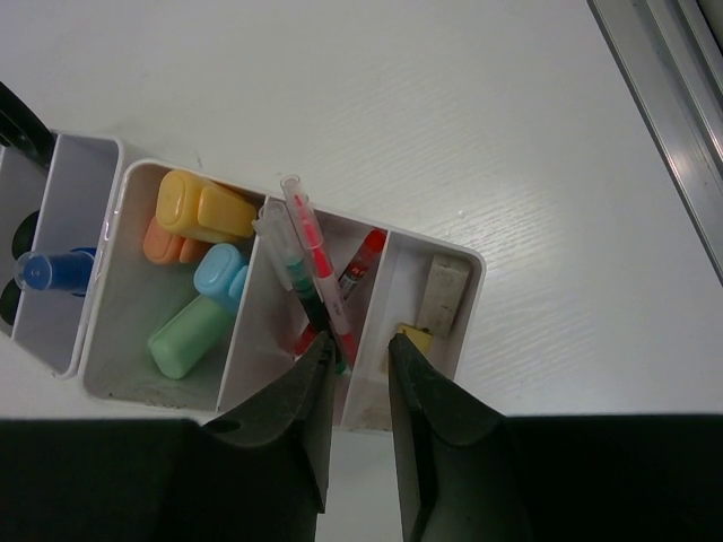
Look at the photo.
The distance between the lens and the spot at <677, 358> is 265 millimeters.
The depth at the spot at <505, 446> is 41 millimeters.
The camera is separated from the spot at <313, 229> by 182 millimeters.
Of the pair the spot at <705, 506> and the spot at <357, 498>, the one farther out is the spot at <357, 498>.
